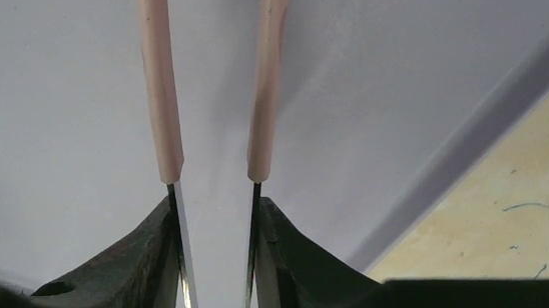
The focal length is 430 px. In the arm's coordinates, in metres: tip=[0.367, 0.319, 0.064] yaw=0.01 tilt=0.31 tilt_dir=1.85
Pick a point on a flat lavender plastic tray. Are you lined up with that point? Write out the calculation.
Flat lavender plastic tray: at (6, 51)
Spot straight below the gripper: (230, 137)
Offset right in the image ~ -0.087 m
Offset up in the image ~ 0.037 m
Image right, in the arm's axes = (cos(yaw), sin(yaw)) = (cos(0.01), sin(0.01)) = (1.000, 0.010)
Image up, in the arm's axes = (-sin(yaw), cos(yaw)) = (-0.010, 1.000)
Move = offset right * image right + offset up * image up = -0.087 * (1.000, 0.010) + 0.037 * (-0.010, 1.000) = (-0.087, 0.036) m
Goal = tip + move = (0.367, 0.319) + (-0.087, 0.036) = (0.280, 0.355) m
Distance to move = sqrt((-0.087)**2 + 0.036**2) = 0.094 m
Lined up (within 0.02 m)? 0.094 >= 0.02, so no
